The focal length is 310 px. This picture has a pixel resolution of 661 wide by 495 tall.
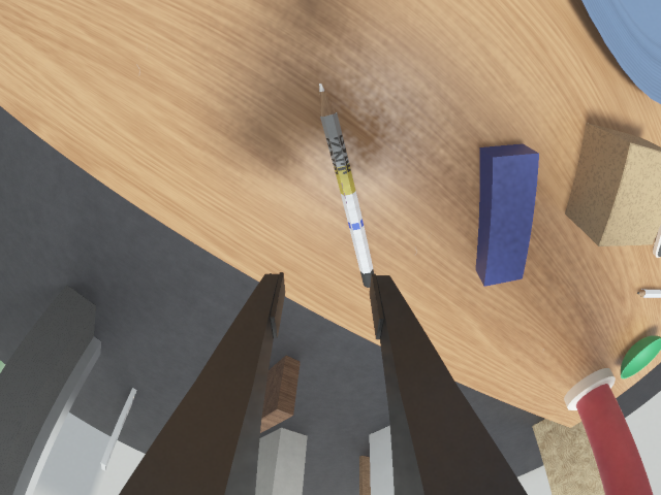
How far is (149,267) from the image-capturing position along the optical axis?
1.04m

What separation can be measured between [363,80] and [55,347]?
152.1cm

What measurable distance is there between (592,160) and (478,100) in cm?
8.9

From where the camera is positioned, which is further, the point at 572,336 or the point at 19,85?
the point at 572,336

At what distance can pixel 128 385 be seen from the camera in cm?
162.8

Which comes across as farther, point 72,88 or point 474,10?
point 72,88

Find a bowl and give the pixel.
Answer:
(640, 358)

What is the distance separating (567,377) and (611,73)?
0.38 meters

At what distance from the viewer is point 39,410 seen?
77.4 cm

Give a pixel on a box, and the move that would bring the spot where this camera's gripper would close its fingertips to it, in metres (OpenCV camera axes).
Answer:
[617,188], offset (0.169, -0.048, 0.009)

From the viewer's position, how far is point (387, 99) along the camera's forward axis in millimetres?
153

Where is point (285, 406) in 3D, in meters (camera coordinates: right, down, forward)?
(-0.172, 0.611, 1.073)

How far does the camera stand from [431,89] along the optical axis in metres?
0.15

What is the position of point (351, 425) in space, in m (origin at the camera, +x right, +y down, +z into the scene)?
(0.128, 1.076, 1.659)

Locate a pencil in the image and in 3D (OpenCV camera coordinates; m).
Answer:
[346,186], at (0.009, -0.035, 0.173)

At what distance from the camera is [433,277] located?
218 millimetres

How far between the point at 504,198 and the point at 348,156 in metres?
0.10

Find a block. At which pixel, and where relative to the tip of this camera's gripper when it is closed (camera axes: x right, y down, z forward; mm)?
(505, 211), offset (106, -35, 49)

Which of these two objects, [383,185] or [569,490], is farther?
[569,490]

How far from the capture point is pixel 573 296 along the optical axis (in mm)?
227

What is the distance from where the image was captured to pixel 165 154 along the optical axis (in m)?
0.17
